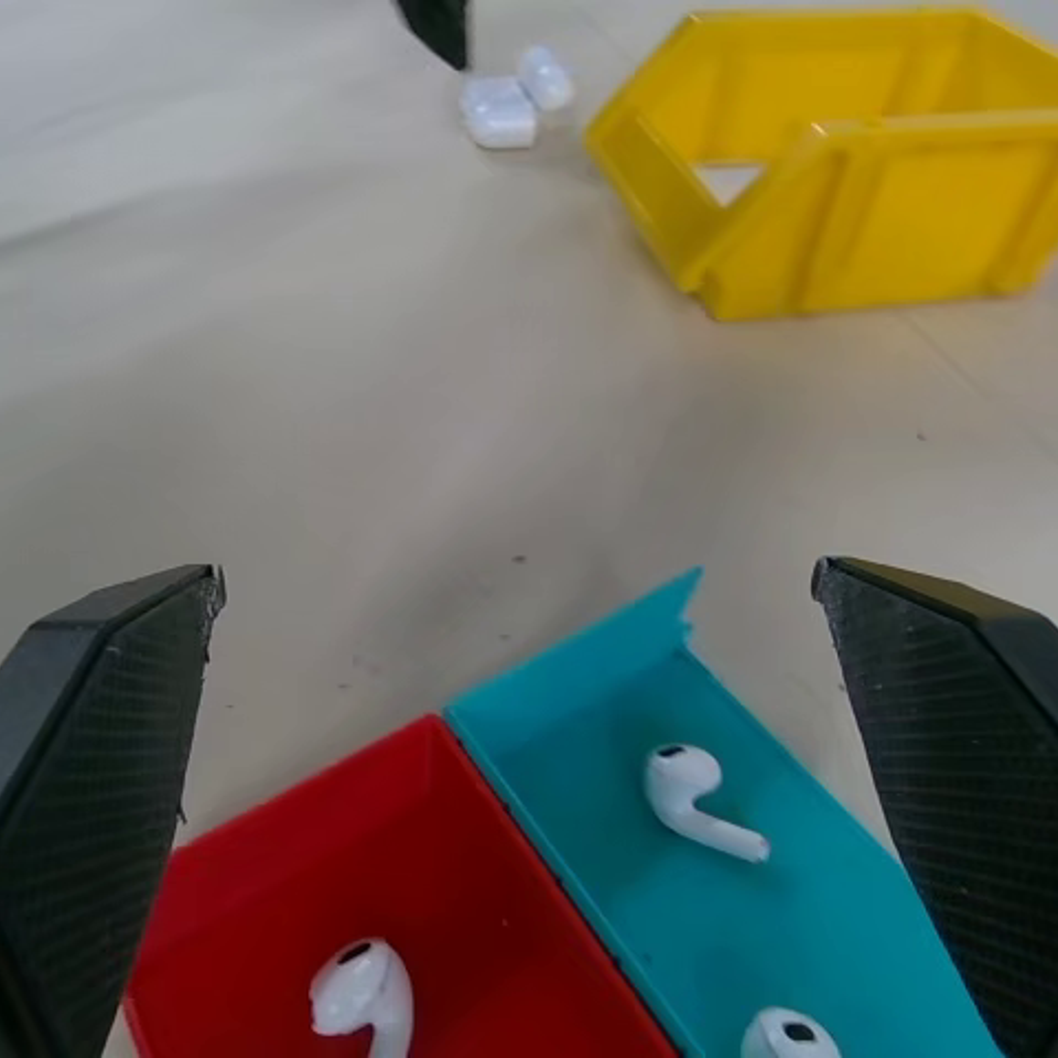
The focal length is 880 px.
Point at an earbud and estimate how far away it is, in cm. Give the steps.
Pixel: (358, 990)
Endpoints: (311, 998), (411, 998)
Span in pixels = 411 - 311 = 100 px
True span ≈ 1.8 cm
Distance from the camera = focal length × true span / span in pixels = 880 × 1.8 / 100 = 15.8 cm
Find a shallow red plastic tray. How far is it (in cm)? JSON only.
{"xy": [364, 832], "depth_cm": 19.0}
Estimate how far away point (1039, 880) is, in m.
0.066
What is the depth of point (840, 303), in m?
0.348
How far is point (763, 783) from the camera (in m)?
0.210
